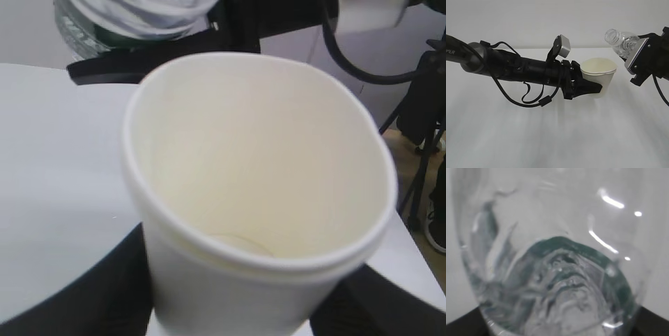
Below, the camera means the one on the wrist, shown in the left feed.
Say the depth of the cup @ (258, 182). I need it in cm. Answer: The depth is 13 centimeters.
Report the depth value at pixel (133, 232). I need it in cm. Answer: I'd say 11 centimeters.
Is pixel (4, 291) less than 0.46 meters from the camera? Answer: Yes
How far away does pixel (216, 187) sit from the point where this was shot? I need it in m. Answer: Estimated at 0.13 meters.
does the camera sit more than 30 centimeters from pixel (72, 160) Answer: Yes
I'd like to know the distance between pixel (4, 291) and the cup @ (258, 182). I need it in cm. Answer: 22 centimeters
